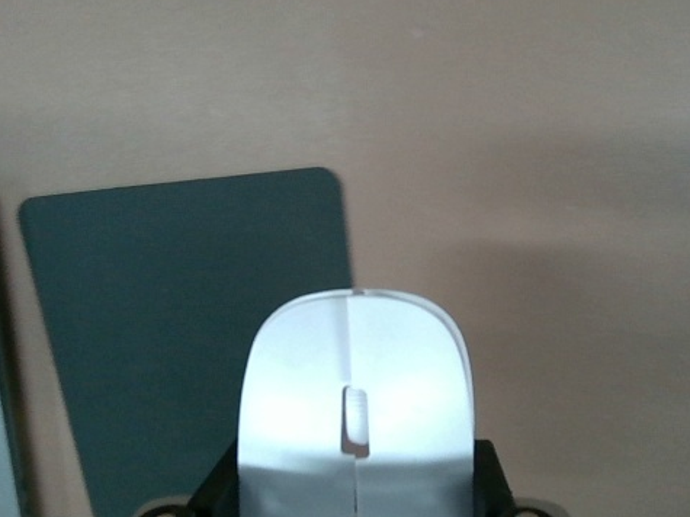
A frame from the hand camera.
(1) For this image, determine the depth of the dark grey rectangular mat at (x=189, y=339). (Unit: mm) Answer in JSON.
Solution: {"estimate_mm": 288}
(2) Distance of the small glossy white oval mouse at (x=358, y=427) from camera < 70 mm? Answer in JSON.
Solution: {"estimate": false}
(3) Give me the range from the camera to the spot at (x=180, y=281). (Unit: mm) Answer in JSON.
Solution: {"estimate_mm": 282}
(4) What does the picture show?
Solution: A white computer mouse is held by a black gripper above a plain beige-brown surface, with a dark mat lying behind it.
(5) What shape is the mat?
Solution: Rectangular with rounded corners
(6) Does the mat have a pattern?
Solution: No, the mat is plain and dark with no visible pattern.
